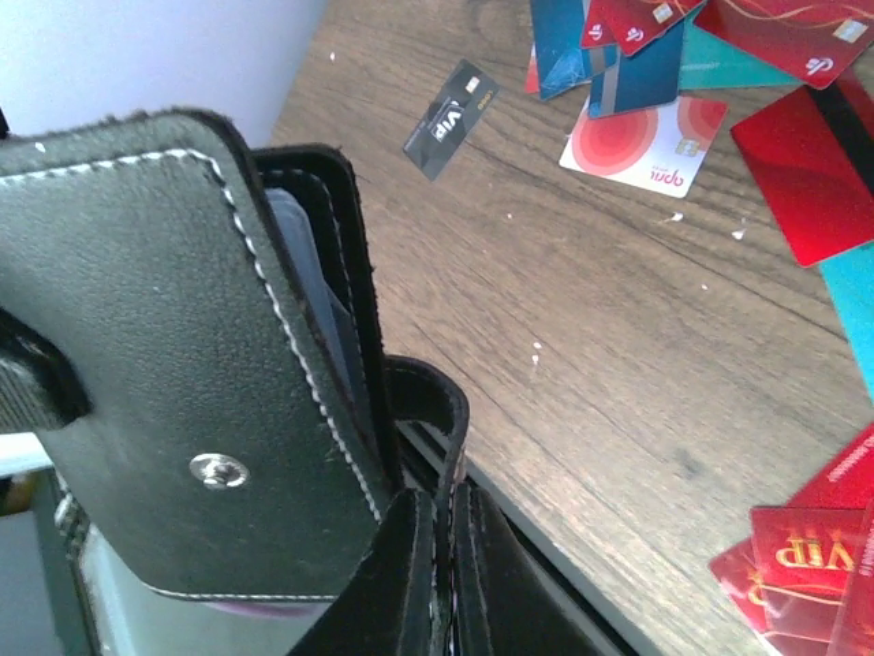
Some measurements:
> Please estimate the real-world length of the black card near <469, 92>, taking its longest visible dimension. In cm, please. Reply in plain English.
The real-world length of the black card near <469, 92> comes to approximately 8.3 cm.
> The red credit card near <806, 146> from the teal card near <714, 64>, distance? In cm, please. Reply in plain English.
Straight-line distance, the red credit card near <806, 146> to the teal card near <714, 64>: 7.1 cm.
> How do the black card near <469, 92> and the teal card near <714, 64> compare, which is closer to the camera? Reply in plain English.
Checking the black card near <469, 92> against the teal card near <714, 64>, the one with less depth is the teal card.
